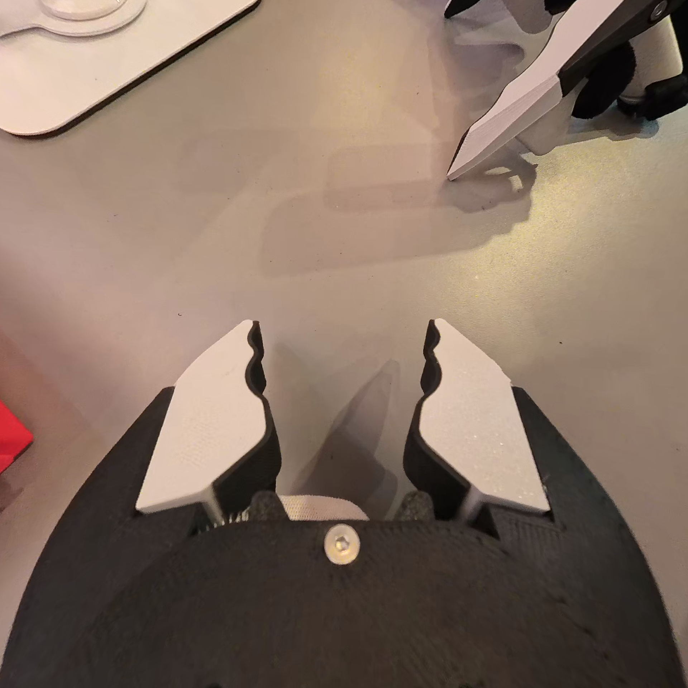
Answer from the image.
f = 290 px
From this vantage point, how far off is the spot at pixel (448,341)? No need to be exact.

11 centimeters

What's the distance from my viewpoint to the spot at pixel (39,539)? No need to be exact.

13 centimeters

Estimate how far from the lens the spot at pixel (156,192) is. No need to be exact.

18 centimeters

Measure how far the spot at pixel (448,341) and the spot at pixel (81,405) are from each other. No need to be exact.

18 centimeters

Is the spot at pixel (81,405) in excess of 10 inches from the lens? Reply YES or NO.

NO

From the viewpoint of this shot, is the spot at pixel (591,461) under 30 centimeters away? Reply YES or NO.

YES

